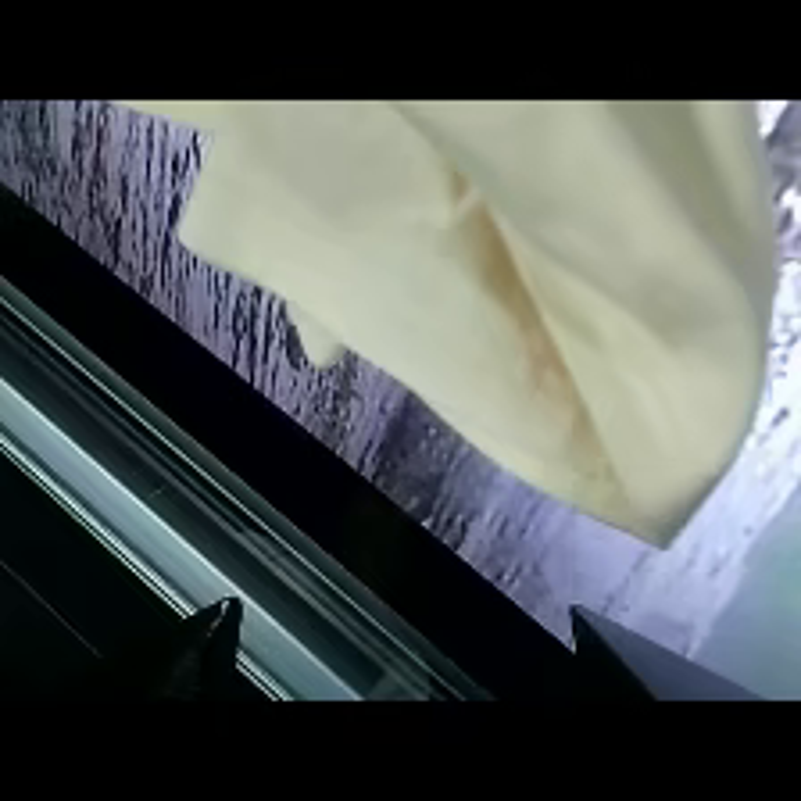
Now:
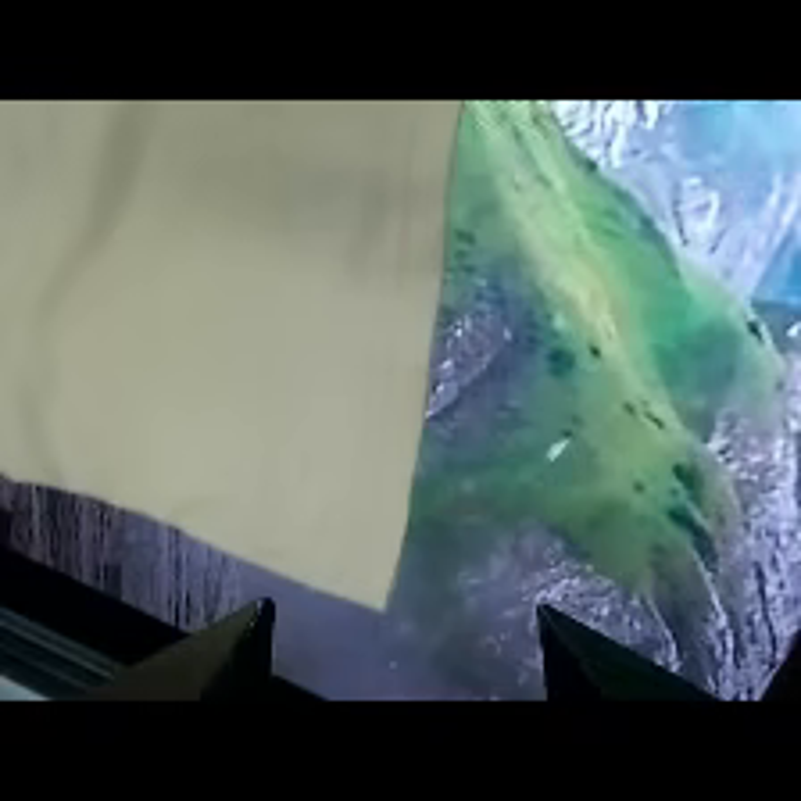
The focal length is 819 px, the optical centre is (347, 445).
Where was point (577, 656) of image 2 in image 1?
on the gripper
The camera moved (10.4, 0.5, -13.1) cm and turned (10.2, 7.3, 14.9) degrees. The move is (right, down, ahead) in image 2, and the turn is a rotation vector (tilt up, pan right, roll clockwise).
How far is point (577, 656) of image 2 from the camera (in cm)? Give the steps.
Same point in image 1: it moves with the camera, so can't triangulate
Depth by eye: about 16.0 cm
